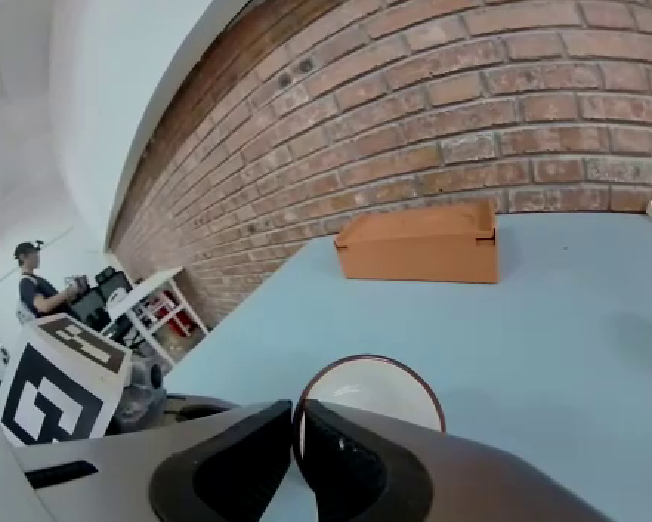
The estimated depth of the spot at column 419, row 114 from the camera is 41 cm.
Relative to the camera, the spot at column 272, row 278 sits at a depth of 54 cm.
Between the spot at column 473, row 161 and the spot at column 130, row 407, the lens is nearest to the spot at column 130, row 407.
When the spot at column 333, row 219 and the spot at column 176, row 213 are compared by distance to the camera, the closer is the spot at column 333, row 219.
